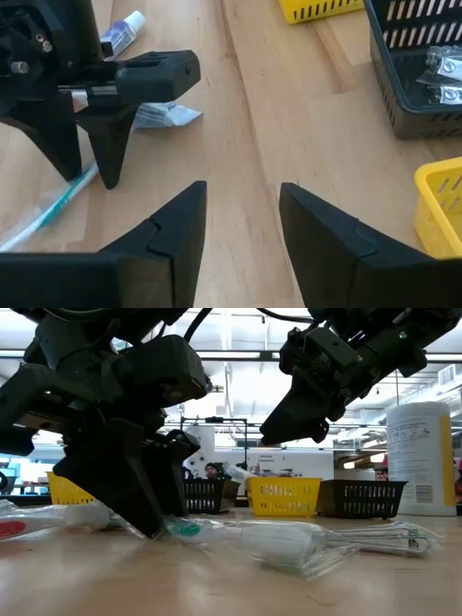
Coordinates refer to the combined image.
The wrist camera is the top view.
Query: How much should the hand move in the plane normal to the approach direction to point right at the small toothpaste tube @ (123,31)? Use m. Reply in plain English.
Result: The end effector points straight at the small toothpaste tube @ (123,31) after shifting 0.114m left and 0.052m up.
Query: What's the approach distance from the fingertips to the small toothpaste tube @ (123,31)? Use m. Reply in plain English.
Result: The axial distance from the jaws to the small toothpaste tube @ (123,31) is 0.245m.
